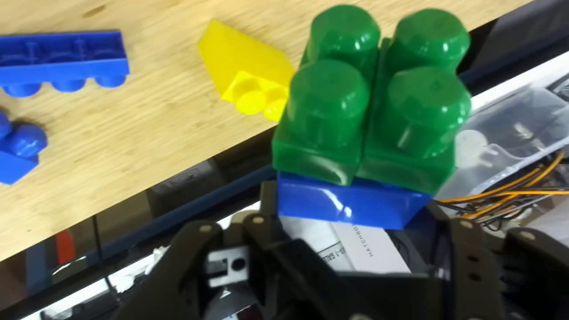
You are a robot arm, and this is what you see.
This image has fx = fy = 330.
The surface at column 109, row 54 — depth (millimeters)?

261 mm

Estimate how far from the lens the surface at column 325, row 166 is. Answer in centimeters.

12 cm

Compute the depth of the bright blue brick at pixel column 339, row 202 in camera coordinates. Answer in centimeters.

14 cm

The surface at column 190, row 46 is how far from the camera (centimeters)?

31 cm

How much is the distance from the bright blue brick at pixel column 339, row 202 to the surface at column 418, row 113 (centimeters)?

5 cm

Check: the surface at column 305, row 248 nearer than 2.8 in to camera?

No

